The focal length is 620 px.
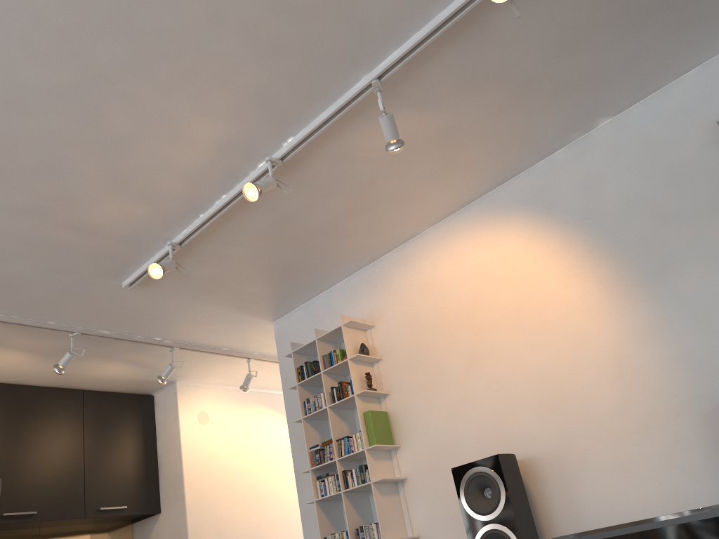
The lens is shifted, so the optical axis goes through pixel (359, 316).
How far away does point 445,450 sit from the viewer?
347 cm

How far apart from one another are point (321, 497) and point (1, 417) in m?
2.64

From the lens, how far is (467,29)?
7.95 feet

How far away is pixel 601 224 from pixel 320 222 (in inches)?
58.6

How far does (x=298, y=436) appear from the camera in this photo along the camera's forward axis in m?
4.29

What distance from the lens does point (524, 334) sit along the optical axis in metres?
3.26

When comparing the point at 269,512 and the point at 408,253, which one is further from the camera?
the point at 269,512

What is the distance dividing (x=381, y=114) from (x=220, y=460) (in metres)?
3.72

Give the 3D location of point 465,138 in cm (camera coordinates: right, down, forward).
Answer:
(52, -87, 306)

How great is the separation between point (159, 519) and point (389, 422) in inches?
105

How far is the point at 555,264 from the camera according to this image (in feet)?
10.5

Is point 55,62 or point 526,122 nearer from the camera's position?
point 55,62

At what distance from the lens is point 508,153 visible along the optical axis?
324 centimetres

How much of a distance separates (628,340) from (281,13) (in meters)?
2.05

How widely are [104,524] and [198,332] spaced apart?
2.12m

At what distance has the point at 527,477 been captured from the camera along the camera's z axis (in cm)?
311

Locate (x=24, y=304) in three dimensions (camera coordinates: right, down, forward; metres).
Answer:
(-2.02, -0.07, 3.74)

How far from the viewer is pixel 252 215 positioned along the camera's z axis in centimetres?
332

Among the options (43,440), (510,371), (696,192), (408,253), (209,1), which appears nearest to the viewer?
(209,1)

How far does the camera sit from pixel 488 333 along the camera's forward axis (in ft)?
11.2

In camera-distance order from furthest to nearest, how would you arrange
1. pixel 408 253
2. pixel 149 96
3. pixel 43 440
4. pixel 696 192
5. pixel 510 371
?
pixel 43 440
pixel 408 253
pixel 510 371
pixel 696 192
pixel 149 96

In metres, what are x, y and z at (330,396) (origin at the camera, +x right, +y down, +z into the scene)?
(-0.18, 0.50, 3.88)

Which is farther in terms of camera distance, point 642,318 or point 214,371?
point 214,371
